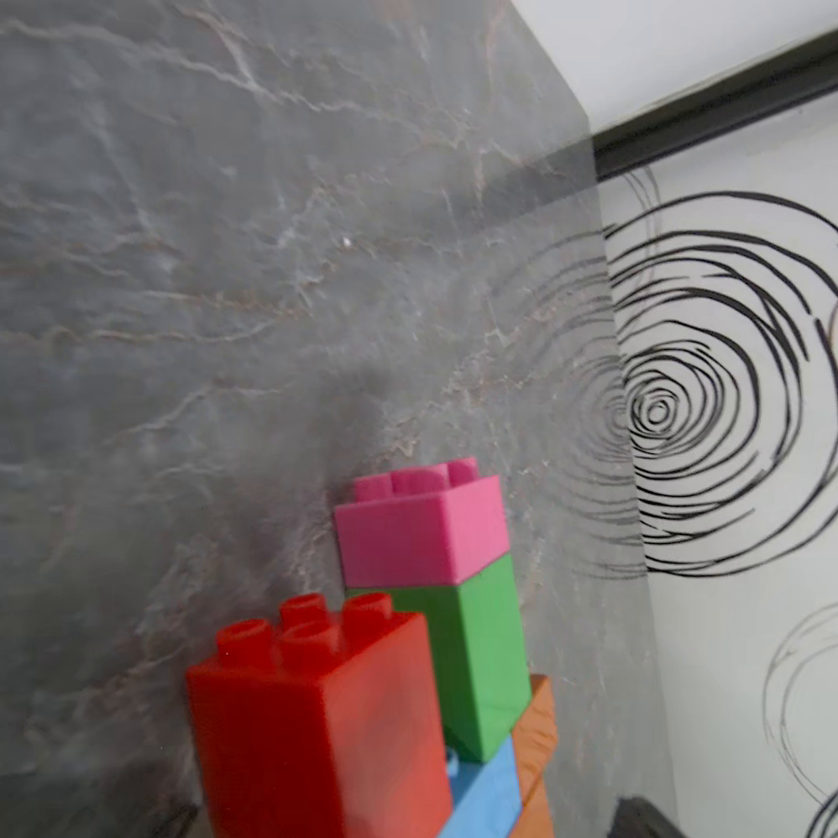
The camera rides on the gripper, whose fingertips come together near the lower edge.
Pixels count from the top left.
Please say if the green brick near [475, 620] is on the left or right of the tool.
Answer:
Right.
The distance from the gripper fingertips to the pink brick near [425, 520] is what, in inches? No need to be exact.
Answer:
2 inches.
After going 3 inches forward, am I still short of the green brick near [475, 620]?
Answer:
No.
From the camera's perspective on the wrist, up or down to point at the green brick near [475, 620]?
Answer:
Up.
